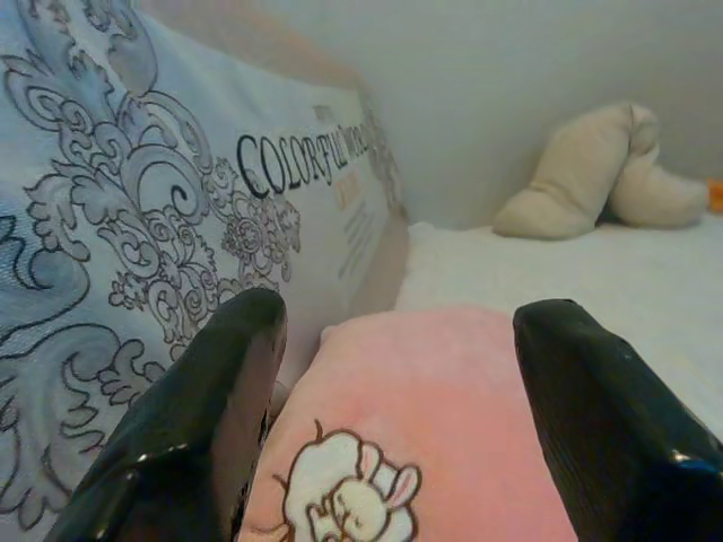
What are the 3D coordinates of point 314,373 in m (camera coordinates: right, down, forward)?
(-0.038, 0.076, 0.340)

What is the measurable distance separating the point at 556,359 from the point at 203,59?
0.404 m

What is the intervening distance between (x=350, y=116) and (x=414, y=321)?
1.997 ft

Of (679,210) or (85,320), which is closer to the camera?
(85,320)

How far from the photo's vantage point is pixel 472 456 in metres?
0.257

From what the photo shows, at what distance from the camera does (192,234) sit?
314mm

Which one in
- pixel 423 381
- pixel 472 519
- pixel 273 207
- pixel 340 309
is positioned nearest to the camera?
pixel 472 519

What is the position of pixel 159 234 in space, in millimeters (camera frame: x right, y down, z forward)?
(-126, -22, 281)

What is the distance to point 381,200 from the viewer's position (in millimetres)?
1005

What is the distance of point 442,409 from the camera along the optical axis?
0.953 ft

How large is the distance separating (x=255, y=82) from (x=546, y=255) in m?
0.685

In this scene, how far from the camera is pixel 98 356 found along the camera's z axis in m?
0.216

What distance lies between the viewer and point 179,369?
0.228 feet

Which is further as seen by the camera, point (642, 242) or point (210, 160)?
point (642, 242)

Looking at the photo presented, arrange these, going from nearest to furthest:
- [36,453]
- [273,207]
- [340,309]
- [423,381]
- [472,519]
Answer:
[36,453], [472,519], [423,381], [273,207], [340,309]

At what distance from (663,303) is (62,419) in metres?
0.784

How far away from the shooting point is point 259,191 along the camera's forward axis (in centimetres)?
43.0

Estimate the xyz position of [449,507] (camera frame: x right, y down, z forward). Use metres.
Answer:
(0.041, 0.118, 0.229)

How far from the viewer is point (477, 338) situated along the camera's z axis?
38.5cm

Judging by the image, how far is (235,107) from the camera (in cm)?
42.5

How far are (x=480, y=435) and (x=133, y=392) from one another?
19.3 centimetres

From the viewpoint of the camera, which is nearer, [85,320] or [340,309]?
[85,320]

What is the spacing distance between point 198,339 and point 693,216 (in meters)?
1.199
